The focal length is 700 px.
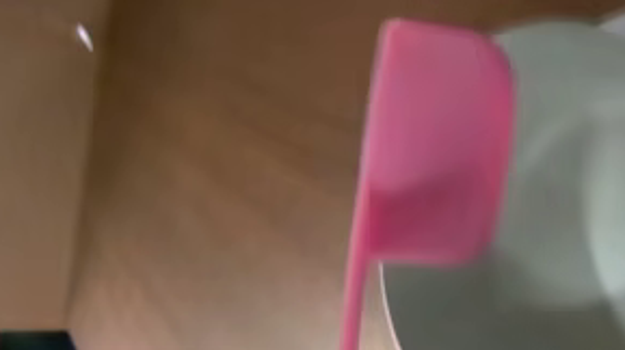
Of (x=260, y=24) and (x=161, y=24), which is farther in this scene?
(x=161, y=24)

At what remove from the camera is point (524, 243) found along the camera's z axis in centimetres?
23.5

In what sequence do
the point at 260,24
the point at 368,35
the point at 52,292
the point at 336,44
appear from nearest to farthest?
1. the point at 368,35
2. the point at 336,44
3. the point at 260,24
4. the point at 52,292

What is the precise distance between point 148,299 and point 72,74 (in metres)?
0.351

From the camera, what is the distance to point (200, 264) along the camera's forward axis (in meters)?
0.590

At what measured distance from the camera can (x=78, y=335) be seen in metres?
0.904

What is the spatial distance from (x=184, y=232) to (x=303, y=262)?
20.8cm

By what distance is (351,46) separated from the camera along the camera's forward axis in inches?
16.53

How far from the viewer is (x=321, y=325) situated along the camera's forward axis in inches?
16.68

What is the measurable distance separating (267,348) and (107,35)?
55.5 cm

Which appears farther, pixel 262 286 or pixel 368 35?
pixel 262 286

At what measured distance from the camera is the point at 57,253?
95.0cm

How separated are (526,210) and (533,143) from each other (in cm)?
2.3

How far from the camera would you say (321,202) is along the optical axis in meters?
0.436

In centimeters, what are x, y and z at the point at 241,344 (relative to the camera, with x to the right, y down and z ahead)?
(-5.1, 12.4, 51.1)

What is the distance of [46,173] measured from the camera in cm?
91.9

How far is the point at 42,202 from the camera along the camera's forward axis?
3.035 feet

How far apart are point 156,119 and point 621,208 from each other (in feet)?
1.854

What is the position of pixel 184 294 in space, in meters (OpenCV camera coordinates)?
(-0.109, 0.105, 0.613)

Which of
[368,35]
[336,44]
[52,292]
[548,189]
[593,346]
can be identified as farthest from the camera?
[52,292]

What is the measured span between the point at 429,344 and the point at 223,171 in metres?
0.359

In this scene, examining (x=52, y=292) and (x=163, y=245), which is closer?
(x=163, y=245)

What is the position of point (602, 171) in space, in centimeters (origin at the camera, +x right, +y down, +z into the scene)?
(9.1, -0.1, 21.4)
